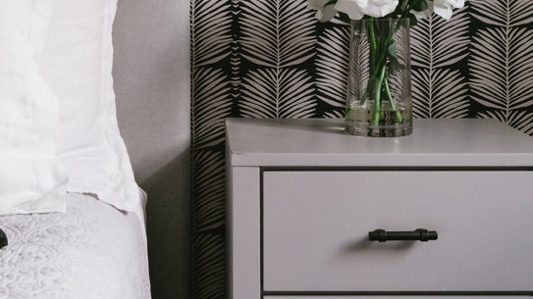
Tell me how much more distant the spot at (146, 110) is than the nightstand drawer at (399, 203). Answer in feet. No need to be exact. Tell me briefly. 1 ft, approximately.
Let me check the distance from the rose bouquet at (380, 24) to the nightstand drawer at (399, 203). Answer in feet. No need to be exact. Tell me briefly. ~1 ft
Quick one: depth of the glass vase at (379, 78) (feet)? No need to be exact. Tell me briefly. Approximately 6 ft.
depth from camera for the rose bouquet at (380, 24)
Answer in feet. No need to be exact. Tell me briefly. Around 6 ft.
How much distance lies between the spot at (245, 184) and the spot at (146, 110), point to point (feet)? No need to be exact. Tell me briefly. About 1 ft, straight-line.
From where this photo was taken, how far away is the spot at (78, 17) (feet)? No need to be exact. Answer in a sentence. I'd say 6 ft.
